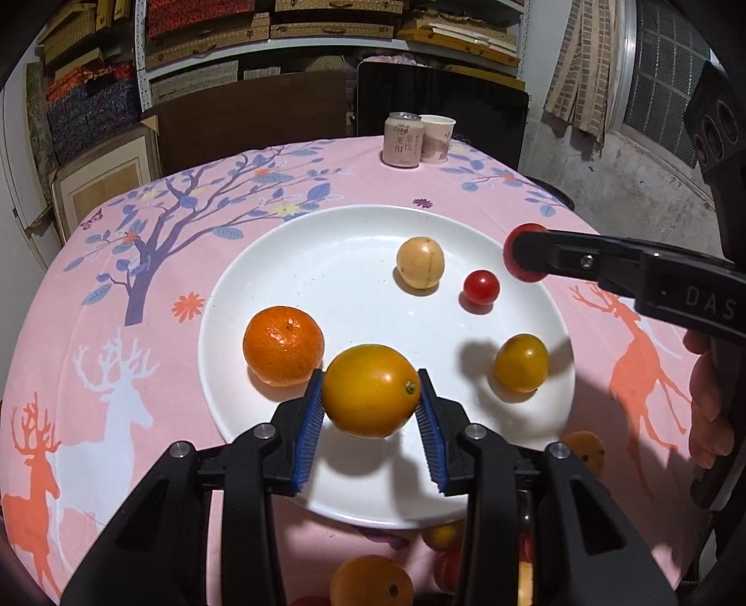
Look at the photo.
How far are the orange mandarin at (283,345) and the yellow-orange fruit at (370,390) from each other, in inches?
2.7 in
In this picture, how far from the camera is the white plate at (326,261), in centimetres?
24.5 cm
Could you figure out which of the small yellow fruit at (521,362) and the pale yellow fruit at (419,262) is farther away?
the pale yellow fruit
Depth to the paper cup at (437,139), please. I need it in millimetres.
427 mm
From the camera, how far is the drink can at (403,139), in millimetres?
400 mm
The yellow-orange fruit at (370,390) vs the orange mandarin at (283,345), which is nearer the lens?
the yellow-orange fruit
